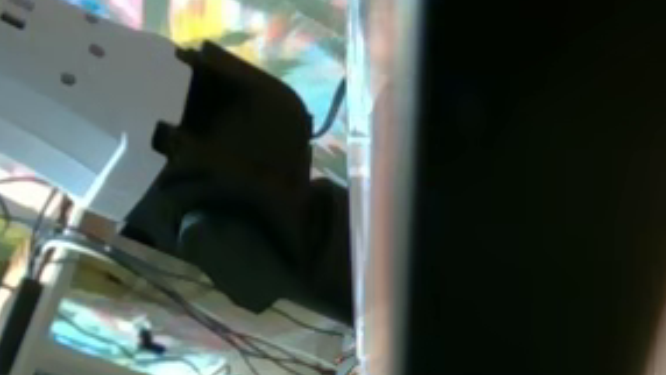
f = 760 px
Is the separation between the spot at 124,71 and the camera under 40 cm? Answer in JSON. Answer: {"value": true}
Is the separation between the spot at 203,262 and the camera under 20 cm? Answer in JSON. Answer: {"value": false}
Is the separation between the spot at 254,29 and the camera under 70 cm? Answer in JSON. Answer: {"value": false}
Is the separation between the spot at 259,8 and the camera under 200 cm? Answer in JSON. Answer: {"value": true}
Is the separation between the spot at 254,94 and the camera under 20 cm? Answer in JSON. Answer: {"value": false}
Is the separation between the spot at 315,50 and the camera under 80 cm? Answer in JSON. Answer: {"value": false}
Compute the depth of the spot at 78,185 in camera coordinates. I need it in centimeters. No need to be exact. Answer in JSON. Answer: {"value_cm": 29}
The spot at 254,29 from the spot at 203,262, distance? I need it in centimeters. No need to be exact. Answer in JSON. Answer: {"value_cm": 89}
